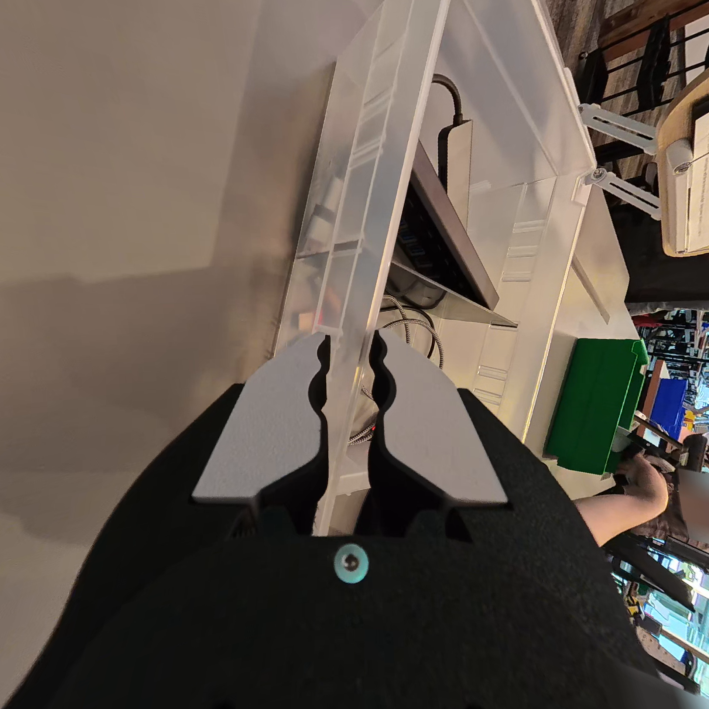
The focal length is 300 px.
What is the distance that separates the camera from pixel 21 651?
147 mm

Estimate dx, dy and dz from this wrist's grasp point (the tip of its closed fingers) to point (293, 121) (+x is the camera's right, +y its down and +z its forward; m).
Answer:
(-0.037, -0.137, 0.042)

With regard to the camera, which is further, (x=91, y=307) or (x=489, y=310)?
(x=489, y=310)

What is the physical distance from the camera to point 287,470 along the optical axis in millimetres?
68

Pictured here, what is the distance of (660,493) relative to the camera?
2.041ft

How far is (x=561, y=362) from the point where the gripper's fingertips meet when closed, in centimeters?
64.5

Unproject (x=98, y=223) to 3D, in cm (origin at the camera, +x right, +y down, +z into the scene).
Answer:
(-11.8, -6.1, 13.8)

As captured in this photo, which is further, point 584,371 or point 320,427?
point 584,371

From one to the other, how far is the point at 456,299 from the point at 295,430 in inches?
7.34

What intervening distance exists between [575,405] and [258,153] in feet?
2.428

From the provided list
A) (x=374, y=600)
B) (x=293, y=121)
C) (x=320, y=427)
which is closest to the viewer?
(x=374, y=600)

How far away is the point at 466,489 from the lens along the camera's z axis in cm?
6.5

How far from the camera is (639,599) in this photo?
3.947 m

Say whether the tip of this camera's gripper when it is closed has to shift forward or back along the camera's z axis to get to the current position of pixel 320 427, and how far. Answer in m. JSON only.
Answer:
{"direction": "back", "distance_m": 0.065}

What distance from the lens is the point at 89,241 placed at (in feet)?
0.448

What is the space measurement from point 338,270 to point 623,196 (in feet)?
1.876

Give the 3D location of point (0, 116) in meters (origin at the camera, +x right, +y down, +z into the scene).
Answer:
(-0.136, -0.092, 0.115)

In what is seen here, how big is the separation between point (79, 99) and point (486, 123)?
25.7 centimetres

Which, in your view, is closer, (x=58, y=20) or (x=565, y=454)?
(x=58, y=20)

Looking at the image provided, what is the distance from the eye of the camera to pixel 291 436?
0.252ft

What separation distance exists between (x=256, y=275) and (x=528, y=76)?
0.225 meters

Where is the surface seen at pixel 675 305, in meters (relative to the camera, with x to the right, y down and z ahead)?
(1.556, -0.237, 1.442)

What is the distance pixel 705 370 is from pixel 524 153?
663.7cm

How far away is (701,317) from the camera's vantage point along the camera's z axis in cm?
363.7

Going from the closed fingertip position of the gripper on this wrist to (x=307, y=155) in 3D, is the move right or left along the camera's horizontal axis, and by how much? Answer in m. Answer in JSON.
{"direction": "left", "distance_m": 0.030}

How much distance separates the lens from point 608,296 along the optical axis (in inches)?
30.57

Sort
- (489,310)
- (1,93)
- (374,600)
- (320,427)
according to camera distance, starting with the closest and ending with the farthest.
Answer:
1. (374,600)
2. (320,427)
3. (1,93)
4. (489,310)
